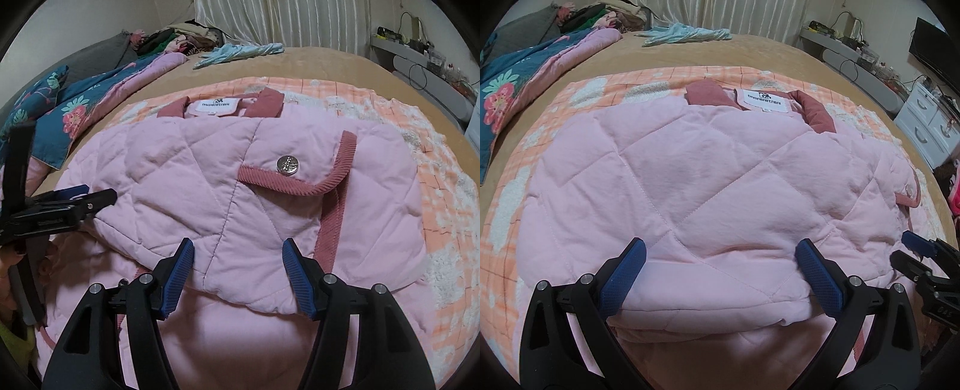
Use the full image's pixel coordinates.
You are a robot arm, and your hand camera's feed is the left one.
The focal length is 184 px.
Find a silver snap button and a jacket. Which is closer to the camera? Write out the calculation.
Silver snap button: pixel (287, 164), depth ≈ 11.6 cm
Jacket: pixel (186, 168), depth ≈ 14.0 cm
Compare the depths: 11.6 < 14.0
Closer: silver snap button
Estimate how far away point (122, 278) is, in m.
0.131
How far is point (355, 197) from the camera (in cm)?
11.5
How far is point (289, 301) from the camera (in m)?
0.092
